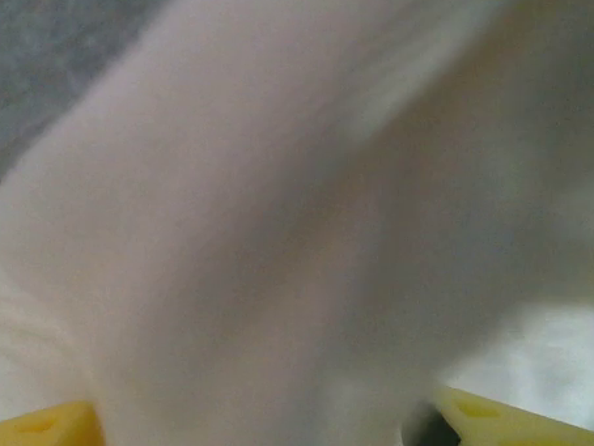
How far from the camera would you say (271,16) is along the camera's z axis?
27.2 cm

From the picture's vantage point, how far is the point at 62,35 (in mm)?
246

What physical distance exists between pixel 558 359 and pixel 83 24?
296 millimetres

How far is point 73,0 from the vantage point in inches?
9.89

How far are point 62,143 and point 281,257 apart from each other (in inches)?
4.57

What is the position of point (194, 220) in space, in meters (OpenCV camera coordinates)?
(-0.045, -0.001, 0.224)

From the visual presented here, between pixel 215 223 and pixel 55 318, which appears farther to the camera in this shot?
pixel 215 223

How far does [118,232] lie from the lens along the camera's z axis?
0.714ft

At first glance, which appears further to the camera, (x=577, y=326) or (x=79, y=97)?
(x=577, y=326)

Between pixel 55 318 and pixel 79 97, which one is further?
pixel 79 97

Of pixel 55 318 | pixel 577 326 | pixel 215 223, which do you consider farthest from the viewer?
pixel 577 326

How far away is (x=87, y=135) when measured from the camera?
0.234 meters

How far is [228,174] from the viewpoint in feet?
0.774

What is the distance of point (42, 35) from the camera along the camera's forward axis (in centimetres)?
24.3

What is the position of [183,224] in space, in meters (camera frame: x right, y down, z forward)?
(-0.050, 0.001, 0.222)

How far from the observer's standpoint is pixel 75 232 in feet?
0.702

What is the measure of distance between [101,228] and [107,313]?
37 millimetres

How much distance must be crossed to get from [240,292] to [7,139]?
0.433 feet

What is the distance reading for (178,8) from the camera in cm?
26.6

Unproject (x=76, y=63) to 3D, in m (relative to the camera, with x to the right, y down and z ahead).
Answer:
(-0.109, -0.079, 0.245)

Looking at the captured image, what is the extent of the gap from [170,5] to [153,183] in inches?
4.07

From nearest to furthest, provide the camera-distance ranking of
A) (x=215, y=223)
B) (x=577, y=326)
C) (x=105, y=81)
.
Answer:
(x=215, y=223), (x=105, y=81), (x=577, y=326)

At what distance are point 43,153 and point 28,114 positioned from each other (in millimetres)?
23
